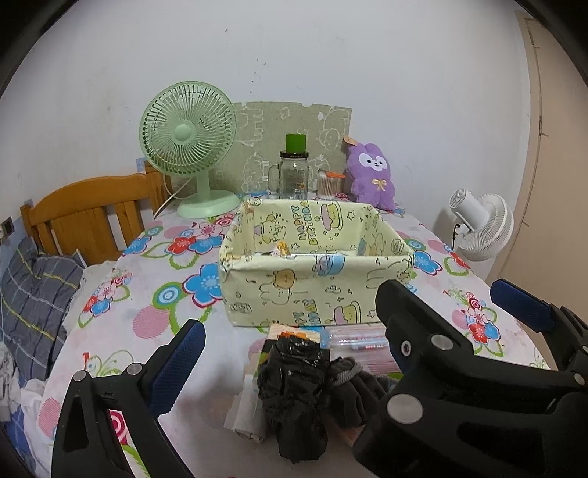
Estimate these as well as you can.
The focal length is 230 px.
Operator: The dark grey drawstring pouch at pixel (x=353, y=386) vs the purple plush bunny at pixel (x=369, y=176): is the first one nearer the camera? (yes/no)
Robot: yes
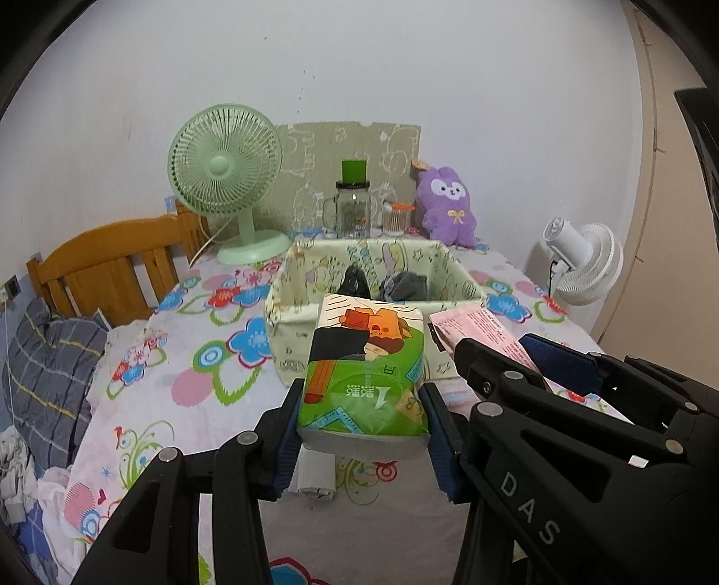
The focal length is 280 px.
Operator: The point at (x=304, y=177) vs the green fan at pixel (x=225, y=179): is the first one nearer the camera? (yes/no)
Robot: no
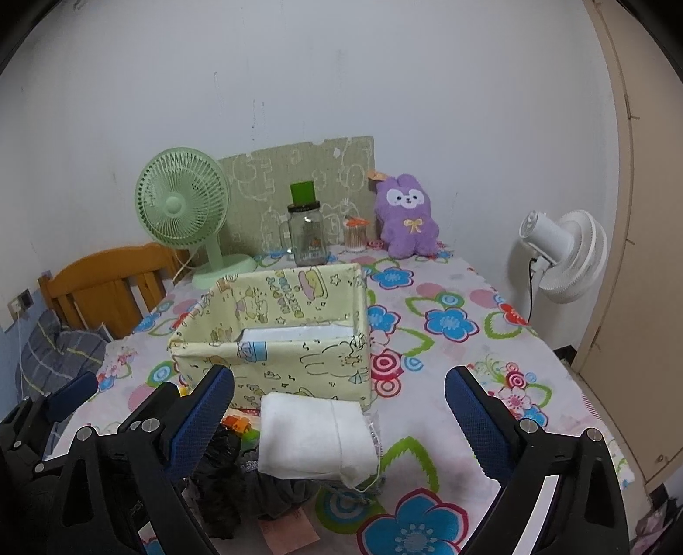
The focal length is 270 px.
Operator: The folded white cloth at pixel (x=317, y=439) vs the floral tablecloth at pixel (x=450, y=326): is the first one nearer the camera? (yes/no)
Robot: yes
